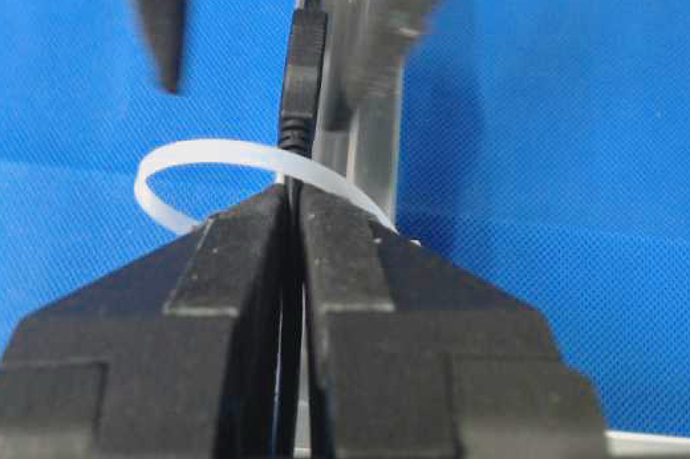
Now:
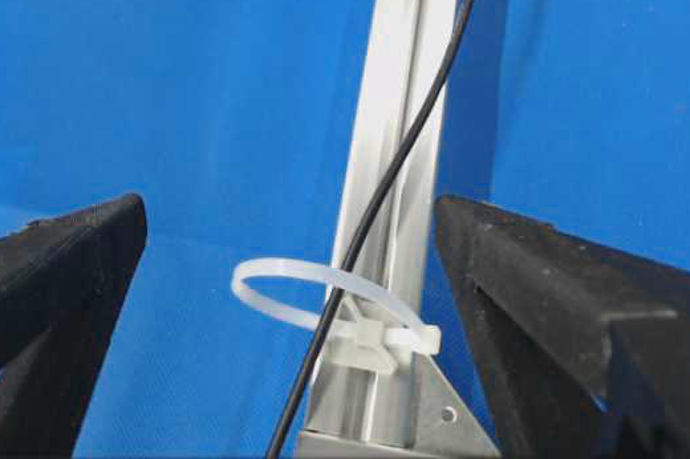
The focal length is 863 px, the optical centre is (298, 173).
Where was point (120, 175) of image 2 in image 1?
[8, 99]
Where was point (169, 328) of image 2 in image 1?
[74, 279]
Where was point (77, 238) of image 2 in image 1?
on the gripper
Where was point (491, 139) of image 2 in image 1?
[465, 32]
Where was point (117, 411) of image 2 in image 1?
hidden
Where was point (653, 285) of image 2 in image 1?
on the gripper
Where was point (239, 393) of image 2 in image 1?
hidden
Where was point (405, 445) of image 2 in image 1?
hidden
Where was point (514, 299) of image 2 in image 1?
on the gripper
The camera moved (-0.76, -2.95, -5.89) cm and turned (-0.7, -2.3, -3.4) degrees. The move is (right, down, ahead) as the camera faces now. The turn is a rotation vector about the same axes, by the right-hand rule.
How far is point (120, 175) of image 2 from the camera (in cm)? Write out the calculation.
Same point in image 1: (8, 99)
Lens distortion: small
Without the rotation = (8, 99) rotated by (0.7, 2.3, 3.4) degrees = (51, 73)
Parallax in y = 73 - 175 = -102 px
Pixels from centre = 73 - 173 = -100 px
Depth = (focal length × move down - pixels from centre × move ahead) / parallax = (863 × (-2.95) - (-100) × (-5.89)) / (-102) = (-2545.85 - 589) / (-102) = -3134.85 / (-102) = 30.7 cm
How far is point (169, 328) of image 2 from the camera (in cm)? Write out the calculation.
Same point in image 1: (74, 279)
Lens distortion: small
Without the rotation = (74, 279) rotated by (0.7, 2.3, 3.4) degrees = (105, 255)
Parallax in y = 255 - 328 = -73 px
Pixels from centre = 255 - 173 = 82 px
Depth = (focal length × move down - pixels from centre × move ahead) / parallax = (863 × (-2.95) - 82 × (-5.89)) / (-73) = (-2545.85 - (-482.98)) / (-73) = -2062.87 / (-73) = 28.3 cm
